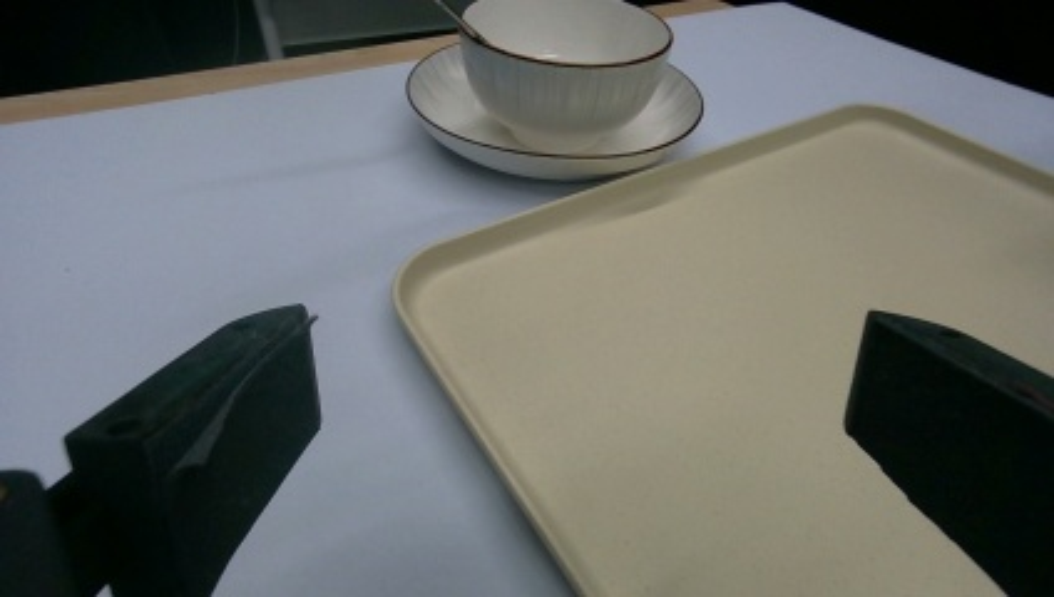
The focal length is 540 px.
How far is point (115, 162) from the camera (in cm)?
30.0
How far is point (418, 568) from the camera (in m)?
0.160
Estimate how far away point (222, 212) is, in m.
0.274
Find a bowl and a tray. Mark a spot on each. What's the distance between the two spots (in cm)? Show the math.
Bowl: at (565, 65), depth ≈ 25.3 cm
Tray: at (635, 322), depth ≈ 23.3 cm
Difference across the image ≈ 12.3 cm
Depth difference = 25.3 − 23.3 = 2.0 cm
Straight-line distance = √(difference across the image² + depth difference²) = √(12.3² + 2.0²) = 12.5 cm
